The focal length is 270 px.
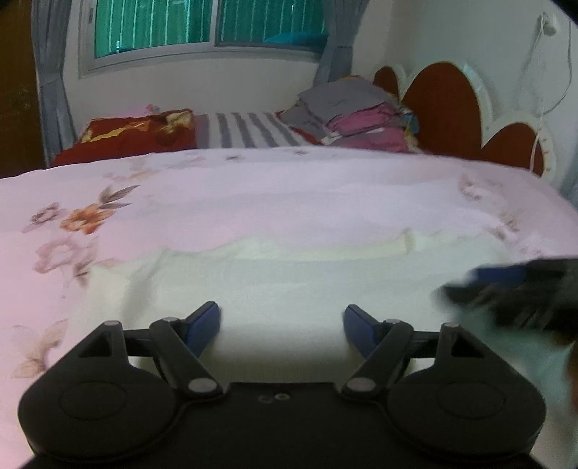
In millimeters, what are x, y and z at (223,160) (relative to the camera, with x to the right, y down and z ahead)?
(-76, -107, 328)

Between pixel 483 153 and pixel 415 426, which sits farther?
pixel 483 153

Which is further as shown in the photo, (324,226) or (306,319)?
(324,226)

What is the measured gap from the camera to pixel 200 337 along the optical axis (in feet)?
0.39

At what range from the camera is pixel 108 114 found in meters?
1.28

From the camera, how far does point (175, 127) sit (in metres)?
0.93

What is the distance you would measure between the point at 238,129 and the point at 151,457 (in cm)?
141.6

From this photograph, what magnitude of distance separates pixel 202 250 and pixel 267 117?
1487 millimetres

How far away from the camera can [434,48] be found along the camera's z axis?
105.6 cm

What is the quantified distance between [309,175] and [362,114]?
3.475 feet

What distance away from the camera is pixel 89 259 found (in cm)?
17.5

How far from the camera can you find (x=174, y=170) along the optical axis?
0.29 m

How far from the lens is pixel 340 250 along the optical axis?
0.22 meters

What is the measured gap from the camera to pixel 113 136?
0.87 m

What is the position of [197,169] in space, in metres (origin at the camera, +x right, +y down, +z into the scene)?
(-0.101, -0.088, 0.299)

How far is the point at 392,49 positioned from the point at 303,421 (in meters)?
2.08

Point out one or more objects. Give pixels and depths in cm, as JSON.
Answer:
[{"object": "striped cloth", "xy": [249, 134], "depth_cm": 123.2}, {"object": "pale cream garment", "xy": [289, 278], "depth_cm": 18.9}, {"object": "red patterned pillow", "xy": [126, 137], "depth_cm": 86.6}, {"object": "pink floral bedspread", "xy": [253, 195], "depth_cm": 26.8}, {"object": "red headboard", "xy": [444, 108], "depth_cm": 107.8}]

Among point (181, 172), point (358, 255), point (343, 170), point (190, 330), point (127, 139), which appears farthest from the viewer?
point (127, 139)
